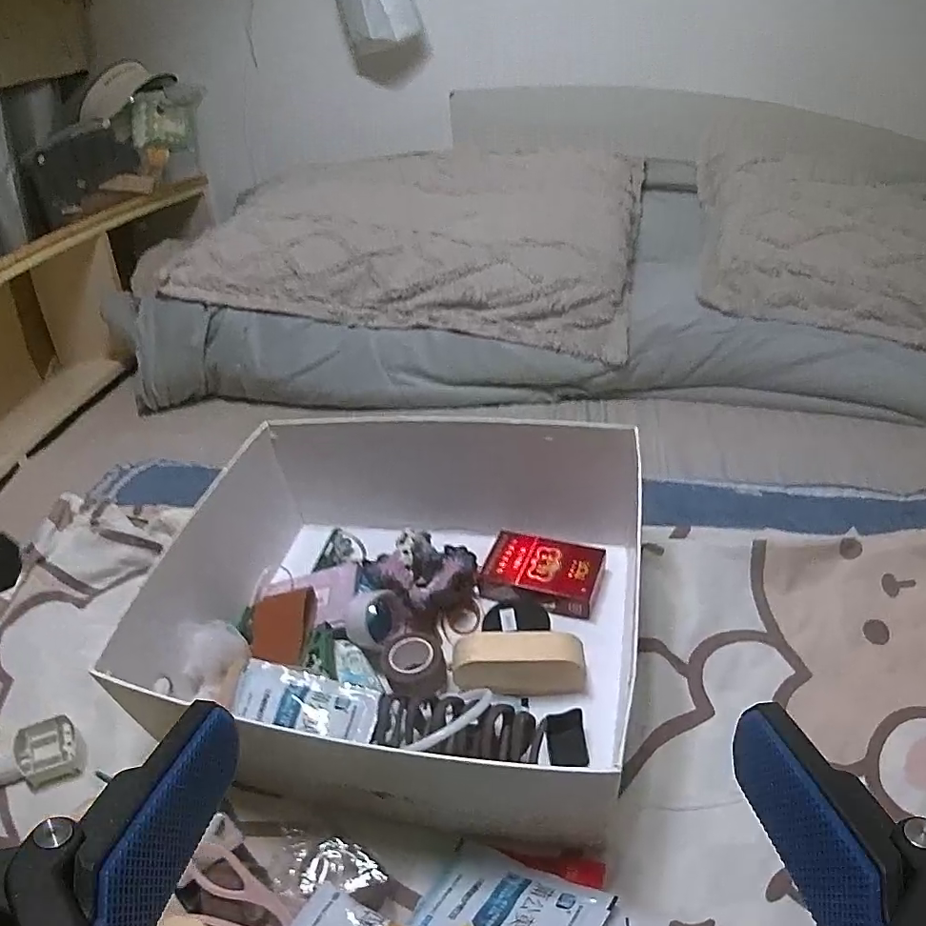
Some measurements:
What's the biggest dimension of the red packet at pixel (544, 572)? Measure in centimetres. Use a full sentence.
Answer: Based on the photo, the length of the red packet at pixel (544, 572) is estimated at 9.0 cm.
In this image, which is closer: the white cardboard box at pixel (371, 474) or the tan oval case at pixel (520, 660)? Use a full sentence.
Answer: Looking at the white cardboard box at pixel (371, 474) and the tan oval case at pixel (520, 660), what sits nearer the lens is the tan oval case.
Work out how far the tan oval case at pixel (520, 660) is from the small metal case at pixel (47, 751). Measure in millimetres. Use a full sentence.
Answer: Between the tan oval case at pixel (520, 660) and the small metal case at pixel (47, 751), the distance is 381 mm.
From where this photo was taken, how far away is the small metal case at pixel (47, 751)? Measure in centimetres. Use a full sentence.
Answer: From where the picture was taken, the small metal case at pixel (47, 751) is about 34.6 cm away.
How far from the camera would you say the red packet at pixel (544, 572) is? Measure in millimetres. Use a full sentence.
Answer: The depth of the red packet at pixel (544, 572) is 441 mm.
